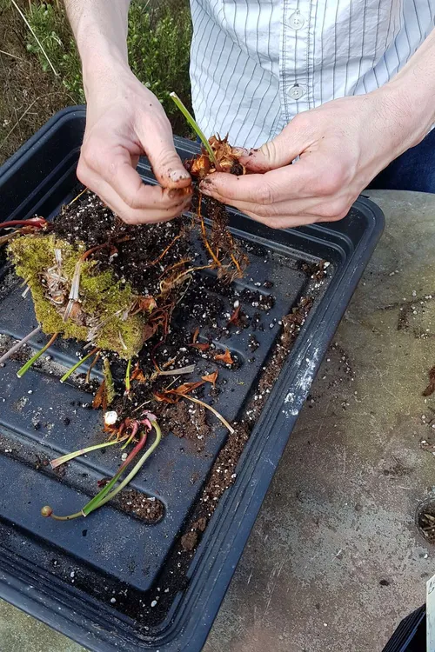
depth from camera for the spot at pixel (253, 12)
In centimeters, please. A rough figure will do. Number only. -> 60
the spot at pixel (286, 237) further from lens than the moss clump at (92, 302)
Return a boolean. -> true
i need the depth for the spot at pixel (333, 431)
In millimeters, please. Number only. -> 632
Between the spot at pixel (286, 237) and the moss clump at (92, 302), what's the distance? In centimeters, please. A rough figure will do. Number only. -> 21
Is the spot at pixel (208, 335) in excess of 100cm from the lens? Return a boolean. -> false
